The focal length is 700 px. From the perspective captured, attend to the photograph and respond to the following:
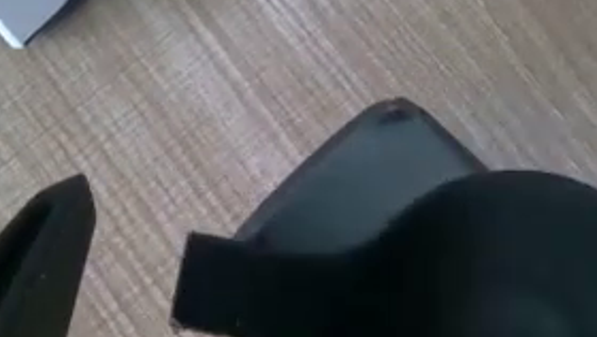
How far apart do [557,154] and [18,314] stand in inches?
6.08

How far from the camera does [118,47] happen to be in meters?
0.205

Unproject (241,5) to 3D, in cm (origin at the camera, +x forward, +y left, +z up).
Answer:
(20.6, 1.6, 4.7)

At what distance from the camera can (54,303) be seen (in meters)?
0.102

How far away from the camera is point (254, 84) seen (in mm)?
201

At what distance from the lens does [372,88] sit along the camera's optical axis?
0.656ft

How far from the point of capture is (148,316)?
0.189 m

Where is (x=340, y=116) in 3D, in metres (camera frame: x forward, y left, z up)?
(0.199, -0.012, 0.014)

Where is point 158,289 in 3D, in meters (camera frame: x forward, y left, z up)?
(0.190, 0.038, -0.033)

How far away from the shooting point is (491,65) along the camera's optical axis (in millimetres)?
201

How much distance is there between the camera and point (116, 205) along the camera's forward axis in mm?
195

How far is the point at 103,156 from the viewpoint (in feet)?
0.650

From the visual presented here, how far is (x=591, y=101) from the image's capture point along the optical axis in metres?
0.198

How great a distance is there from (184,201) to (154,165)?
0.044 feet
